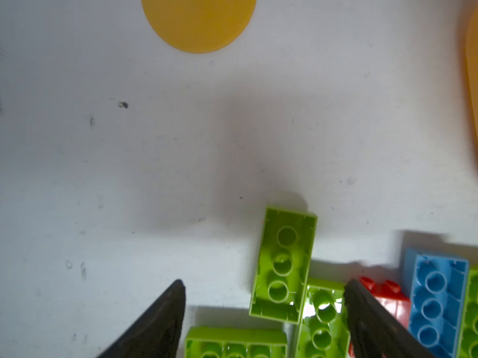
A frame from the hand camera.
(1) Scanning the image right to left, which of the green brick seen at <288, 235> or the green lego seen at <208, 342> would the arm reach last?
Solution: the green lego
(2) Which edge of the photo, left or right, is the red lego seen at <387, 294> nearer to?
Solution: right
(3) If the red lego seen at <387, 294> were slid right in the camera's view with the gripper held still, would the two get closer?
Solution: no
(4) Sweeping the gripper from the image's right edge toward its left edge, which object does it meet first, the green brick seen at <288, 235> or the green lego seen at <208, 342>?
Solution: the green brick
